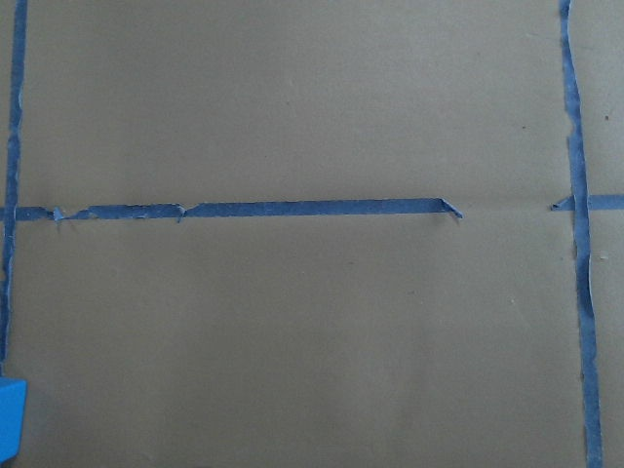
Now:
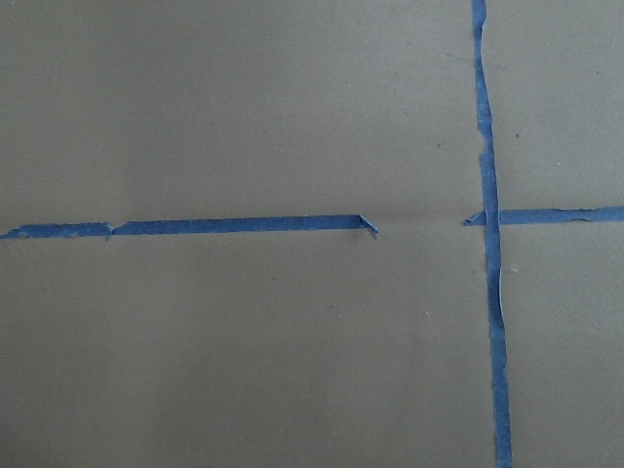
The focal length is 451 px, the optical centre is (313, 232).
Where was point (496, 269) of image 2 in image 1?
[585, 256]
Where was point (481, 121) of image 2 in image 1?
[568, 102]
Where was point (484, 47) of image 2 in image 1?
[570, 26]
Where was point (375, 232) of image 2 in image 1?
[459, 216]
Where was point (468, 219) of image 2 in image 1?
[555, 204]
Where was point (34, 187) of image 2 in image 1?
[103, 167]
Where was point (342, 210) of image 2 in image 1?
[423, 193]
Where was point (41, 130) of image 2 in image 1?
[110, 108]
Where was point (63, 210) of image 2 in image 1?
[133, 190]
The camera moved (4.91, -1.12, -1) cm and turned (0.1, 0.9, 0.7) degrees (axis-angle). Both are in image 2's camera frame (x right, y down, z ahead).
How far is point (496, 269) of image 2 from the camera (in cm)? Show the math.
Match in image 1: (585, 256)
Lens distortion: small
Corrected for the turn = (585, 256) rotated by (-0.1, -0.9, -0.7) degrees = (576, 253)
Disparity in x = 576 - 496 = 80 px
Pixels from centre = 576 - 313 = 263 px
Depth = (focal length * move right - pixels from centre * move ahead) / disparity = (451 * 4.91 - 263 * (-1)) / 80 = (2214.41 - (-263)) / 80 = 2477.41 / 80 = 31.0 cm
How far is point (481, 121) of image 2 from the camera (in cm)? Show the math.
Match in image 1: (568, 102)
Lens distortion: small
Corrected for the turn = (568, 102) rotated by (-0.1, -0.9, -0.7) degrees = (557, 101)
Disparity in x = 557 - 481 = 76 px
Pixels from centre = 557 - 313 = 244 px
Depth = (focal length * move right - pixels from centre * move ahead) / disparity = (451 * 4.91 - 244 * (-1)) / 76 = (2214.41 - (-244)) / 76 = 2458.41 / 76 = 32.3 cm
